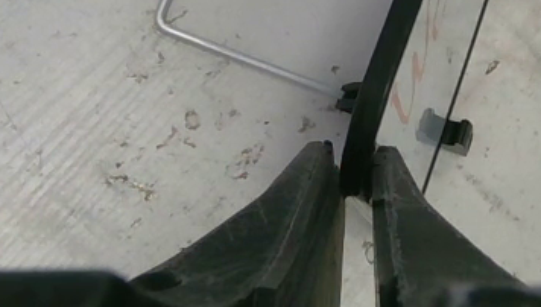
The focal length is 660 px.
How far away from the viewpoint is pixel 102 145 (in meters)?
0.313

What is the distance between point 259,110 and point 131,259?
0.089m

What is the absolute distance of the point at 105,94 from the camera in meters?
0.315

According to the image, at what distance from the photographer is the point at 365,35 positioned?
33.9 cm

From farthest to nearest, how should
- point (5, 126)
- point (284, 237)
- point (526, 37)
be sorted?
point (526, 37)
point (5, 126)
point (284, 237)

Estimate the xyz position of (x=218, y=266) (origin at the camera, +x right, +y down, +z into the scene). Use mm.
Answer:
(-6, 13, 83)

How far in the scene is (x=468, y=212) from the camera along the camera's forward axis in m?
0.346

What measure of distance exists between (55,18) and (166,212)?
102mm

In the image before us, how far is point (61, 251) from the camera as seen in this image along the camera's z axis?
30.8cm

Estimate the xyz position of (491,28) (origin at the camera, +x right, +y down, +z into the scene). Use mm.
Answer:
(126, -71, 357)

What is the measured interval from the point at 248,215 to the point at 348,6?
0.254 metres

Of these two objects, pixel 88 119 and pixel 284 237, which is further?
pixel 88 119

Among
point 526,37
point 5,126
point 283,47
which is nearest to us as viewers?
point 5,126

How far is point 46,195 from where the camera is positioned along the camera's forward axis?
0.308 metres

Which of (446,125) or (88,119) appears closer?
(88,119)

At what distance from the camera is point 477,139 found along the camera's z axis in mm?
350

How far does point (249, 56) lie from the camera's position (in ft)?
1.069

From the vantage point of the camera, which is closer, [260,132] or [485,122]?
[260,132]

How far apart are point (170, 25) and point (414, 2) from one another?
0.213 metres

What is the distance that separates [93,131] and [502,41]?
0.221 metres

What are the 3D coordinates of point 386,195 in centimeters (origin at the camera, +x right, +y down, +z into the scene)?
(1.9, 0.7, 10.8)

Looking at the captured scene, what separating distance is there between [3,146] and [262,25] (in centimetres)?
12.8

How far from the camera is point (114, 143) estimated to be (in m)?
0.314
